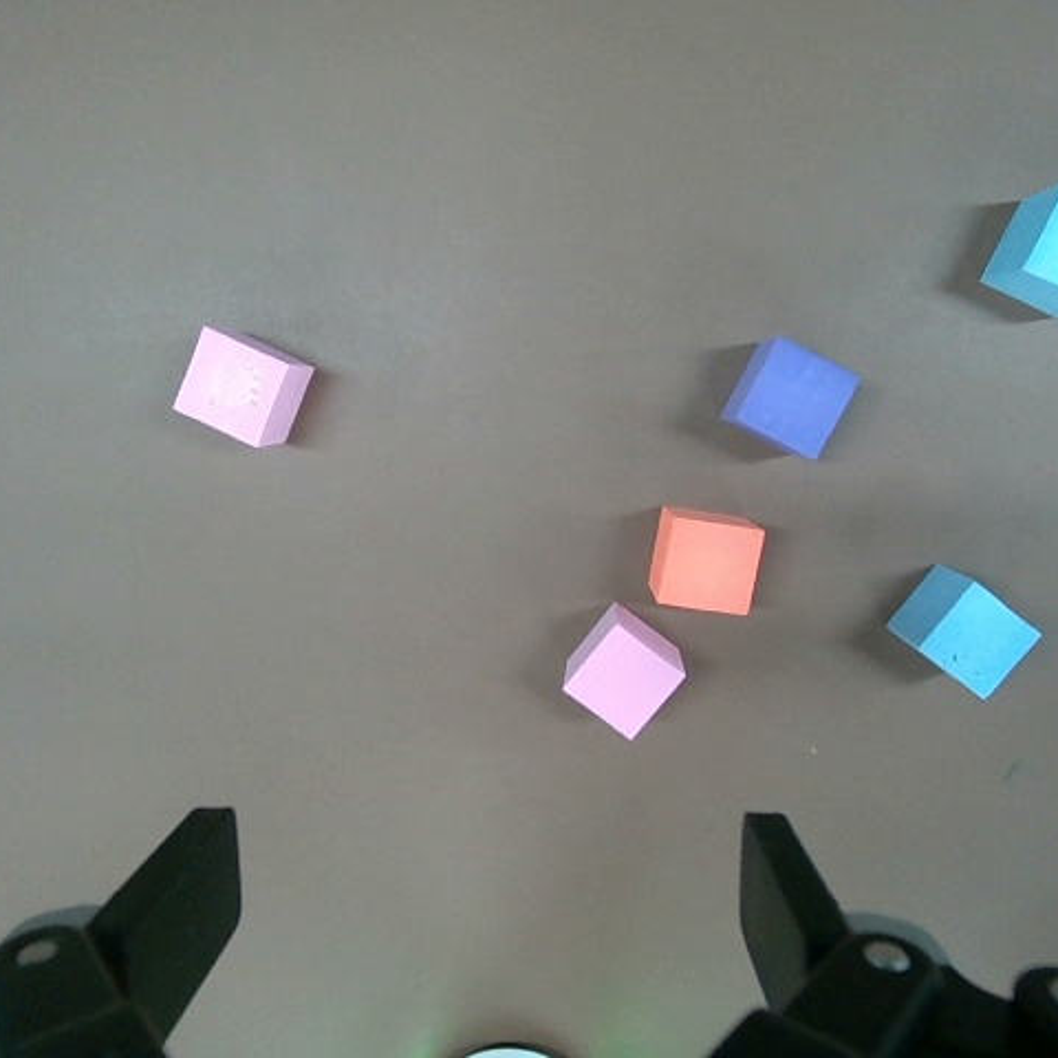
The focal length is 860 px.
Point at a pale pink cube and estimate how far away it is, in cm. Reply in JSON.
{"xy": [243, 386], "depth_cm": 56.2}
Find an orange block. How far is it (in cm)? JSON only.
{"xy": [704, 552], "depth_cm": 56.9}
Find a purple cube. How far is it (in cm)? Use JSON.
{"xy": [792, 395], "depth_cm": 55.2}
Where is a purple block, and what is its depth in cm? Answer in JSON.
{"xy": [627, 671], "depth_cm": 58.1}
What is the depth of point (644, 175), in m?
0.59
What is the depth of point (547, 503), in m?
0.63
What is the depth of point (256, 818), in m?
0.68
